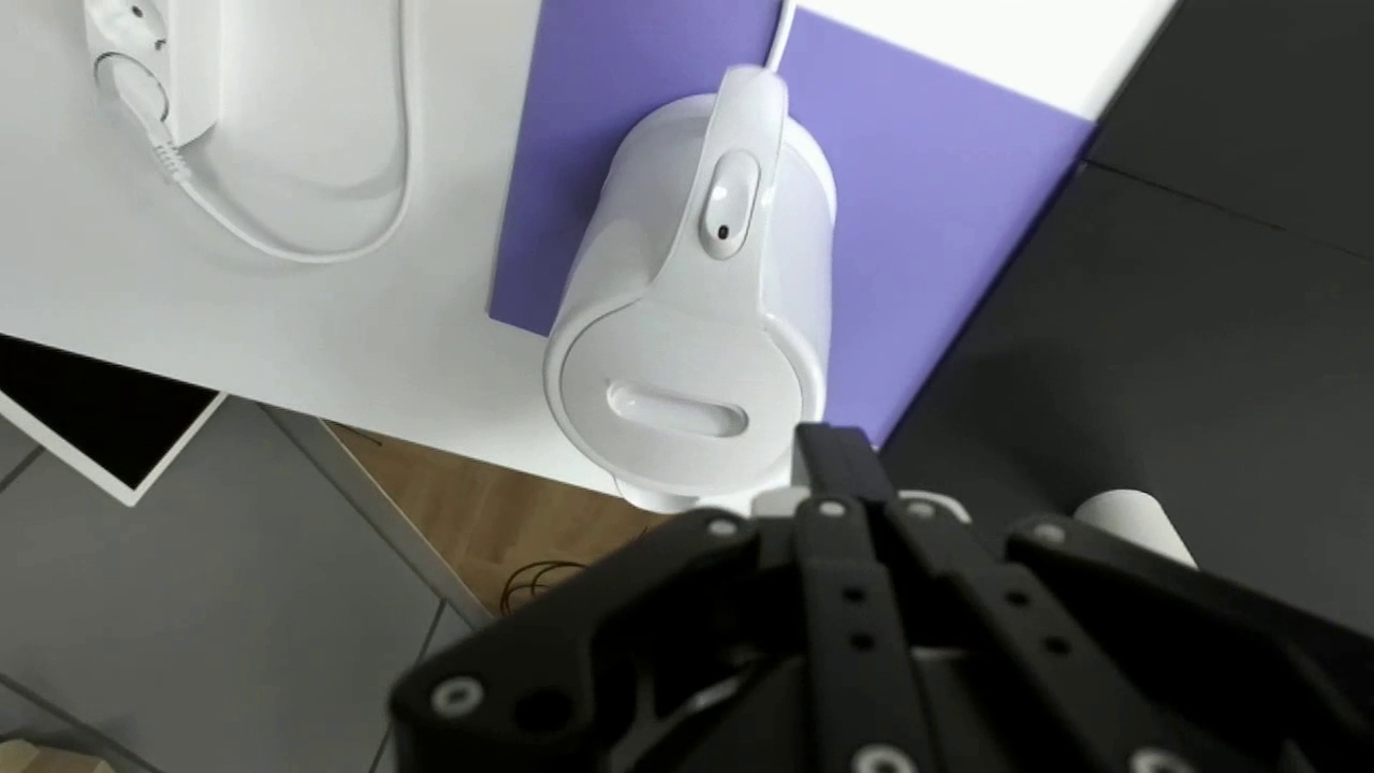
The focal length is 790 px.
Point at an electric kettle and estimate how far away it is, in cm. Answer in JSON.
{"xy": [692, 301], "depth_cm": 30.3}
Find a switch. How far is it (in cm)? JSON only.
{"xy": [730, 202], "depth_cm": 28.4}
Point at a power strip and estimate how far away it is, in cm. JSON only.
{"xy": [185, 64], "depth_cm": 42.8}
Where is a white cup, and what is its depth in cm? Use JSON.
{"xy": [1126, 519], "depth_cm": 54.9}
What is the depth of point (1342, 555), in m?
0.58
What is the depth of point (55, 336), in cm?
61.8
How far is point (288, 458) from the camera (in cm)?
162.5
